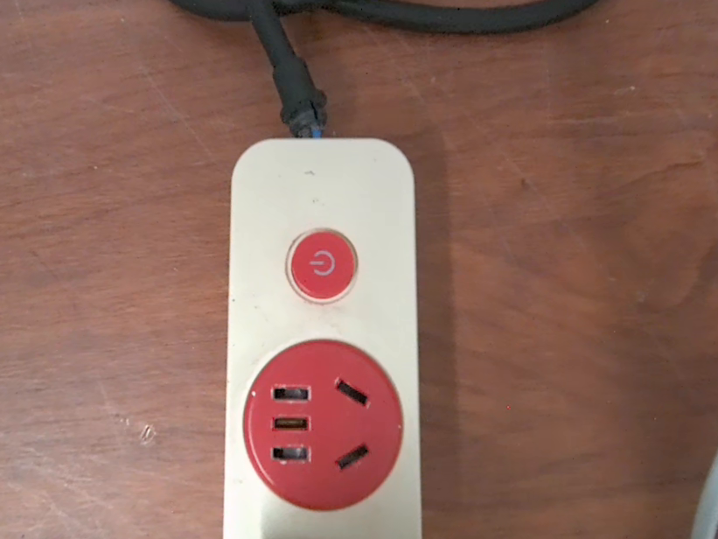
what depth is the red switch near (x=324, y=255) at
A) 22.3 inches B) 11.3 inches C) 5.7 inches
C) 5.7 inches
